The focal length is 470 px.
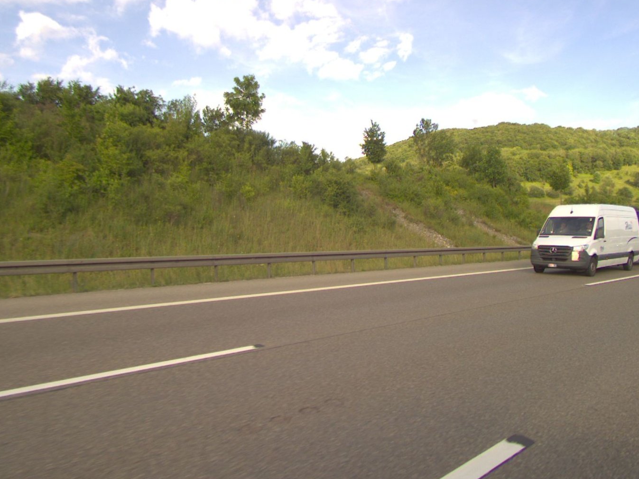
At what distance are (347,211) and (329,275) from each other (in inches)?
555

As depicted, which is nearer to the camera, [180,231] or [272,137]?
[180,231]

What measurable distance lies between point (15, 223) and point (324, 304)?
12476 millimetres

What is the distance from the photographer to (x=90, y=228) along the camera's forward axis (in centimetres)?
1672

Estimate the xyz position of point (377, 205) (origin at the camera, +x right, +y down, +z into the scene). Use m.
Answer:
(3.65, -2.09, 30.31)

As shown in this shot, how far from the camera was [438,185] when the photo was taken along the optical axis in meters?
44.2

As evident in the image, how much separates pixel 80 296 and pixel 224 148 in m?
17.2

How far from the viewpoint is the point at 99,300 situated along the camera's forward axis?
9456 mm

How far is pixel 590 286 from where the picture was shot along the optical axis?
1325 cm

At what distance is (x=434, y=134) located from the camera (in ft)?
251

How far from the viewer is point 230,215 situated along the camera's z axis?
72.2ft

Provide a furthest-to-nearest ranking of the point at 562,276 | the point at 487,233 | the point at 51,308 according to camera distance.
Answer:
the point at 487,233
the point at 562,276
the point at 51,308

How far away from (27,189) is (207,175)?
9.03 metres

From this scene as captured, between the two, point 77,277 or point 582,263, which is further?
point 582,263

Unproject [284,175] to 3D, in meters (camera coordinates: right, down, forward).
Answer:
(-2.37, -4.11, 31.29)

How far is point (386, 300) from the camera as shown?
9999 millimetres

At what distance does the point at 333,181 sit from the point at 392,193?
9.17 meters

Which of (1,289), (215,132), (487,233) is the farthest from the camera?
(487,233)

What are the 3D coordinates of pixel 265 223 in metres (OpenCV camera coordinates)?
(-2.62, -0.75, 22.85)

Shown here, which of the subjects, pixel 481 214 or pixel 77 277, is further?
pixel 481 214

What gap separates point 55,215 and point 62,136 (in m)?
6.86

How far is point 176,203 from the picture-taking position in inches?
774

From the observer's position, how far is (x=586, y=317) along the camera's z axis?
8.35 m
